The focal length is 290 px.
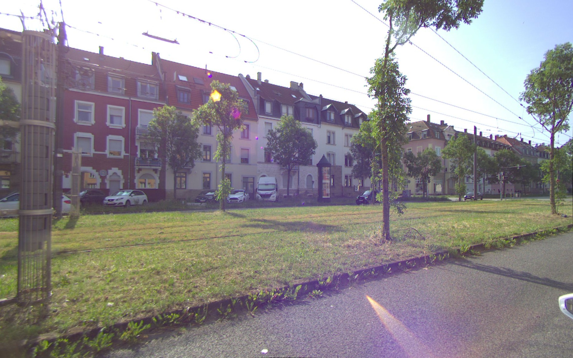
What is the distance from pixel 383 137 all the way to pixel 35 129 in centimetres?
660

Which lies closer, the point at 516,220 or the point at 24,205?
the point at 24,205

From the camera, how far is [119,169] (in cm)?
3171

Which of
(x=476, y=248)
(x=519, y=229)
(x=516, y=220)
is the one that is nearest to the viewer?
(x=476, y=248)

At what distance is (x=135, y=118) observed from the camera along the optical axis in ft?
107

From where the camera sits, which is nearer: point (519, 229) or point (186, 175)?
point (519, 229)

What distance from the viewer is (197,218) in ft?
39.4

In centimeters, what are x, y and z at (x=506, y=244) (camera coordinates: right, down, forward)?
(529, 149, 713)

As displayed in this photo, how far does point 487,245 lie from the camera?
7.08 metres

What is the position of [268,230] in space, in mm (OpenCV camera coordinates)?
(-580, 1386, 8582)

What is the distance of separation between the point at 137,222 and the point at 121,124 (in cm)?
2546

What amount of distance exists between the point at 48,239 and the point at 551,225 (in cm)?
1508

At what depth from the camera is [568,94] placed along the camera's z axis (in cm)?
1488

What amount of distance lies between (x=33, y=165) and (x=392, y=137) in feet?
22.7

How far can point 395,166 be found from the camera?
23.9 ft

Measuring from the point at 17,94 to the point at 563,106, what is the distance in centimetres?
1926

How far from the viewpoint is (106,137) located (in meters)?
31.0

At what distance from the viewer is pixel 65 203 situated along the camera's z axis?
1657 centimetres

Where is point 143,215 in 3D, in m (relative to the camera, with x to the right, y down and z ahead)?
(-6.69, 1.50, 13.50)

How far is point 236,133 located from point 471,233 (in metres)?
34.9

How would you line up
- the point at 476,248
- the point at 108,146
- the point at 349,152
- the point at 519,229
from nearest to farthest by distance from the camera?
1. the point at 476,248
2. the point at 519,229
3. the point at 108,146
4. the point at 349,152

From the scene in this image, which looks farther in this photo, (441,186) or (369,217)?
(441,186)

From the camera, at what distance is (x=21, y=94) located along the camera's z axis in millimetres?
3033
